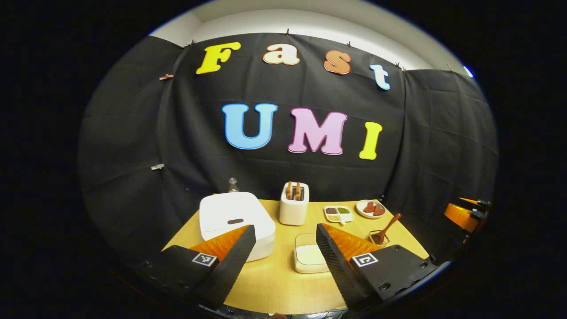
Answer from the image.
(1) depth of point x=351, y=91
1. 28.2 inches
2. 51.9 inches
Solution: 1. 28.2 inches
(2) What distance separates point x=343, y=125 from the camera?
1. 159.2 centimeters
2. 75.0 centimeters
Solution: 2. 75.0 centimeters
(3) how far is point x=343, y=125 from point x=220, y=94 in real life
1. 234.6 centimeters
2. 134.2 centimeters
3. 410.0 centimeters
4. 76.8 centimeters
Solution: 4. 76.8 centimeters
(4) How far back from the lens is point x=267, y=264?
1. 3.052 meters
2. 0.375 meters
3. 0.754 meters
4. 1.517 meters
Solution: 2. 0.375 meters
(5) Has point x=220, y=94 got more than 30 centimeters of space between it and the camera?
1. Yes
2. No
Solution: 1. Yes
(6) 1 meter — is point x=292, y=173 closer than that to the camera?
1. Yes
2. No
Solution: 1. Yes
